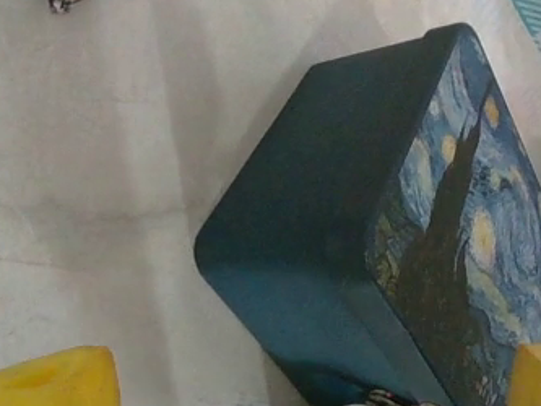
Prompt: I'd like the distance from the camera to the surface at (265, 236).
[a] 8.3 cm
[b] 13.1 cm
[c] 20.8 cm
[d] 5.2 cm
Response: [c]

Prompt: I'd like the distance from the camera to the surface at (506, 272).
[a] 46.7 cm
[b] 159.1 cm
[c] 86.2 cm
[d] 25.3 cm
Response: [d]

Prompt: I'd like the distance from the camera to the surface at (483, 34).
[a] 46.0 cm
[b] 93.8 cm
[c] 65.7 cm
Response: [a]

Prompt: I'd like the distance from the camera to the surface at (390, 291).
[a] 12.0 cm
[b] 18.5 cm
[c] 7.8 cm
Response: [b]

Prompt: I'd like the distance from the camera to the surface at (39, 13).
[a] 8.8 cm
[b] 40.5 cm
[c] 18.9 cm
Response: [c]

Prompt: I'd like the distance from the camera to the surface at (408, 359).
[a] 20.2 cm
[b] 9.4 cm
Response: [a]

